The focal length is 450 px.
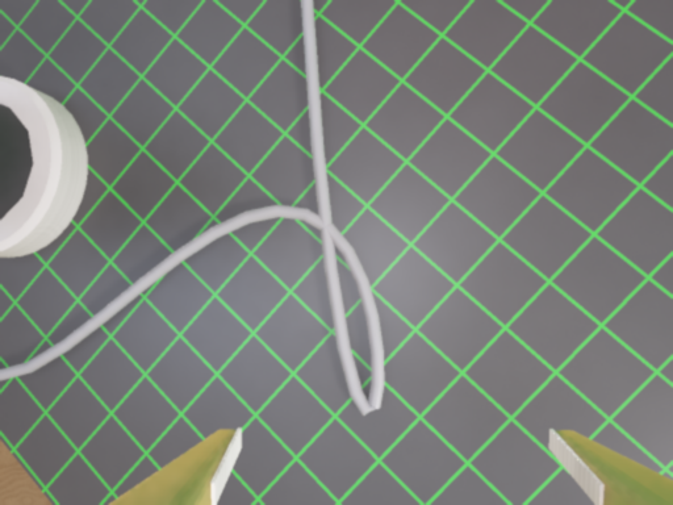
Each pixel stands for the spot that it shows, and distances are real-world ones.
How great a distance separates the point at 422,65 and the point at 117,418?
0.724 ft

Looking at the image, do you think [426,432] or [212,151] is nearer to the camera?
[426,432]

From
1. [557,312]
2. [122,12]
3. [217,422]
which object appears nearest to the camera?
[557,312]

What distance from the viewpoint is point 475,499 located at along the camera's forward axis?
0.188 m

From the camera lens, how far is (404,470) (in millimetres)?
194

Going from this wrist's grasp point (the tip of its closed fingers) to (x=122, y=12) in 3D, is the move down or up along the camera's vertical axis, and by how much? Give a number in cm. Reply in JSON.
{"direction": "up", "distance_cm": 16.6}

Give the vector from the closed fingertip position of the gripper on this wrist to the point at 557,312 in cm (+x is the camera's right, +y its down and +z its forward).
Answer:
(7.8, -1.8, 8.3)

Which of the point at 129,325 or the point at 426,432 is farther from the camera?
the point at 129,325

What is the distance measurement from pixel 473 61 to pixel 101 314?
209 millimetres

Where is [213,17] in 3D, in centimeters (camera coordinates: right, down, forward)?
(-6.1, -11.6, 22.5)

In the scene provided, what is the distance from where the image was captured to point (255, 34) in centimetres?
22.0

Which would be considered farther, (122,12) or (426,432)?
(122,12)

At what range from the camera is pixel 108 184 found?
23.0 cm

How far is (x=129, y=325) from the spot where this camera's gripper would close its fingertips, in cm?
16.6

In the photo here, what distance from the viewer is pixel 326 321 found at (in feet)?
0.671

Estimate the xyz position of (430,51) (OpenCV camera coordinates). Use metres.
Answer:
(0.042, -0.090, 0.203)

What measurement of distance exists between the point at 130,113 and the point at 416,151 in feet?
0.475

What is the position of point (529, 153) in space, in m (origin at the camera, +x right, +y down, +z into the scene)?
(0.082, -0.042, 0.193)

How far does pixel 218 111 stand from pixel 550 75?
151 mm

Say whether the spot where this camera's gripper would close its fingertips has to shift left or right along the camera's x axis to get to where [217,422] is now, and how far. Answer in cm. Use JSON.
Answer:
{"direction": "left", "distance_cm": 6.9}

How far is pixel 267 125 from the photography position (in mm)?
216

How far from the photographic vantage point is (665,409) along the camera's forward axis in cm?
17.7

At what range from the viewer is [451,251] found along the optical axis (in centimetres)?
19.6

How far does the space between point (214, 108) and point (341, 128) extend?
0.064 meters

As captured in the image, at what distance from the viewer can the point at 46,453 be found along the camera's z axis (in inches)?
8.94

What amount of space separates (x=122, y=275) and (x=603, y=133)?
0.228 metres

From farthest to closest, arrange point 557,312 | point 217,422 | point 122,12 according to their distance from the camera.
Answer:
point 122,12
point 217,422
point 557,312
